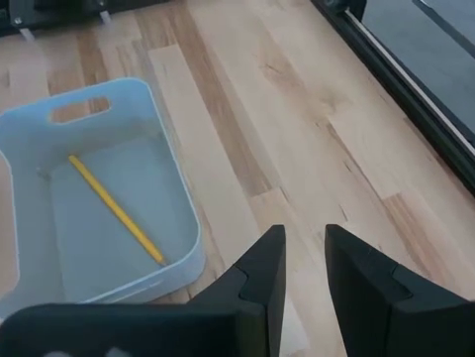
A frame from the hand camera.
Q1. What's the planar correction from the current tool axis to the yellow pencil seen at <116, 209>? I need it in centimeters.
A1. Left by 16.8 centimeters and down by 8.3 centimeters.

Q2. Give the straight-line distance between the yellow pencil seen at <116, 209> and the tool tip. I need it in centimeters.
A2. 26.8 centimeters.

